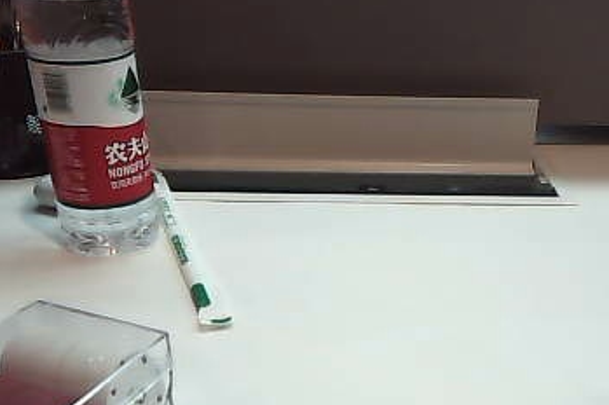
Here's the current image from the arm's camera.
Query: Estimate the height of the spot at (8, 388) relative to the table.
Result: 1.4 inches.
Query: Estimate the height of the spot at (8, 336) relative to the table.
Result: 1.4 inches.
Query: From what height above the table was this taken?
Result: 9.0 inches.
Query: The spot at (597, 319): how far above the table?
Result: 0.0 inches.
